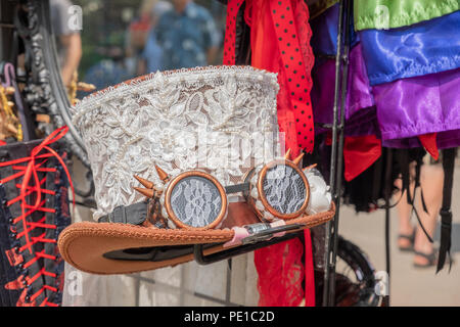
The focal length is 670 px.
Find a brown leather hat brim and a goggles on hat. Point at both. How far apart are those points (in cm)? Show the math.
Brown leather hat brim: at (132, 236), depth ≈ 68.7 cm
Goggles on hat: at (213, 196), depth ≈ 71.0 cm
Offset across the image ≈ 9.1 cm
Depth offset = 71.0 − 68.7 = 2.3 cm
Total distance = √(offset across the image² + depth offset²) = √(9.1² + 2.3²) = 9.4 cm
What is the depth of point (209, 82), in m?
0.732
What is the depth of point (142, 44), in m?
1.000
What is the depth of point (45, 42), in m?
1.046
